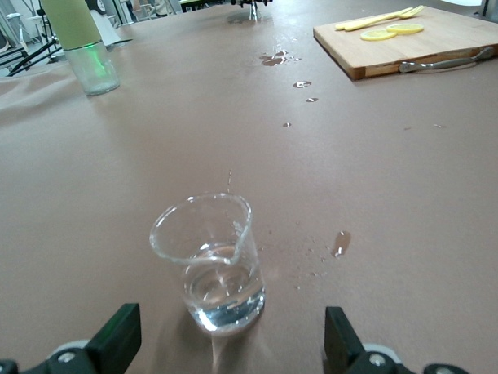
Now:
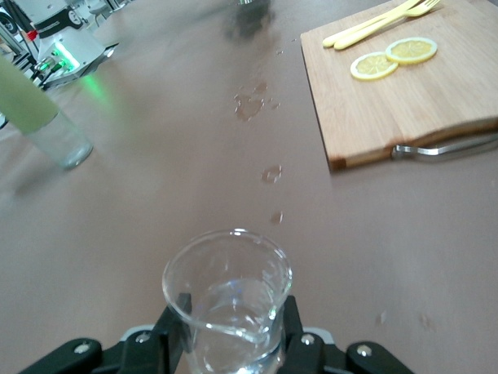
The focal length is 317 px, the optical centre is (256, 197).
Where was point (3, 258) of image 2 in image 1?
[27, 140]
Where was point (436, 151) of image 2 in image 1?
[432, 65]
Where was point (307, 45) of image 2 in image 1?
[321, 30]
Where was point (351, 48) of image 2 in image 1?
[358, 30]
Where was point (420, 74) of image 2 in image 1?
[413, 37]
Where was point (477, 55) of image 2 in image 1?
[452, 29]
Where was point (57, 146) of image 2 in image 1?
[90, 70]
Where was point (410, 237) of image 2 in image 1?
[420, 99]
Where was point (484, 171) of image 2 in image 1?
[466, 74]
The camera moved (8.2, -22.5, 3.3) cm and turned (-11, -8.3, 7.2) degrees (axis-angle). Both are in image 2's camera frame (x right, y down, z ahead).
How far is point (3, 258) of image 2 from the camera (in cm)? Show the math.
Match in image 1: (27, 140)
Lens distortion: small
Without the rotation = (27, 140) rotated by (11, 8.3, -7.2) degrees = (74, 108)
Disparity in y = 108 - 258 = -150 px
Pixels from centre = 108 - 197 = -89 px
Depth = (focal length · move down - pixels from centre · move ahead) / disparity = (317 · (-22.5) - (-89) · 3.3) / (-150) = (-7132.5 - (-293.7)) / (-150) = -6838.8 / (-150) = 45.6 cm
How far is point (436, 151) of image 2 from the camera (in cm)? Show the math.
Match in image 1: (432, 65)
Lens distortion: small
Without the rotation = (432, 65) rotated by (11, 8.3, -7.2) degrees = (498, -63)
Disparity in y = -63 - 151 = -214 px
Pixels from centre = -63 - 197 = -260 px
Depth = (focal length · move down - pixels from centre · move ahead) / disparity = (317 · (-22.5) - (-260) · 3.3) / (-214) = (-7132.5 - (-858)) / (-214) = -6274.5 / (-214) = 29.3 cm
